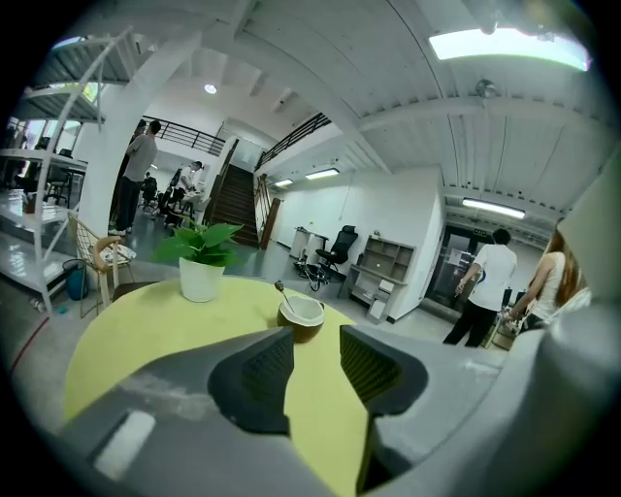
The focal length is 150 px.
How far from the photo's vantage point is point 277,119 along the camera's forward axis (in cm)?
440.8

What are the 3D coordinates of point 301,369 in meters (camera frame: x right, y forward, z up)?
(-0.019, 0.208, -0.203)

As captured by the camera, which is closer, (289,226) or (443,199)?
(443,199)

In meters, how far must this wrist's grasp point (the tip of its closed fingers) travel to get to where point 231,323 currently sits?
0.25

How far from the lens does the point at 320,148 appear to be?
96.06 inches

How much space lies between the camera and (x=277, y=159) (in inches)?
141.70

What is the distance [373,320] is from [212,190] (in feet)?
11.96

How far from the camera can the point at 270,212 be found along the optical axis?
10.102ft

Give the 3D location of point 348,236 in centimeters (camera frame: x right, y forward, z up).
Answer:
(69.9, 275.8, 26.0)

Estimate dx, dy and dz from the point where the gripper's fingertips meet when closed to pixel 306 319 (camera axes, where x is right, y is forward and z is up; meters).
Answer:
(-0.020, 0.154, -0.080)

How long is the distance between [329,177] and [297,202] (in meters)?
1.19

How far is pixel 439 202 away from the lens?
207.7cm

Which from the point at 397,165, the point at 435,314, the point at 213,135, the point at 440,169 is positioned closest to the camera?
the point at 440,169

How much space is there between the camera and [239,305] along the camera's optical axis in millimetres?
326

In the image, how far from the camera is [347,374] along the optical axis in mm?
93

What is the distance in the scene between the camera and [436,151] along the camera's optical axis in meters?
1.58

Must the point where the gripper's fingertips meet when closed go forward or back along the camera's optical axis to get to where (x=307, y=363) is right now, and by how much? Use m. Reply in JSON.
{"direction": "forward", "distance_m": 0.114}

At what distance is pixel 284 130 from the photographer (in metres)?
4.71

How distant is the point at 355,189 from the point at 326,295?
2.23 meters

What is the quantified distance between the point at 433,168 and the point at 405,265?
1749 mm

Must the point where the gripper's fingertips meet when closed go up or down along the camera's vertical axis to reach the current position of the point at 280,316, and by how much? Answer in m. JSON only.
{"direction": "down", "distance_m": 0.081}

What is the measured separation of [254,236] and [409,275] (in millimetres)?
3271

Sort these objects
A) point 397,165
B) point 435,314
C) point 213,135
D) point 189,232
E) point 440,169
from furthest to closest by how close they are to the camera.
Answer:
point 213,135
point 435,314
point 397,165
point 440,169
point 189,232

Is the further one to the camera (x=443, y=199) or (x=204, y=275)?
(x=443, y=199)

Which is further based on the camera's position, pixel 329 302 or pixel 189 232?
pixel 329 302

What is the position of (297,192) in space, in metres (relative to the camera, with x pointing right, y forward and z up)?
(-0.459, 4.276, 1.746)

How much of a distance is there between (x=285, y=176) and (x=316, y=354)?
4773mm
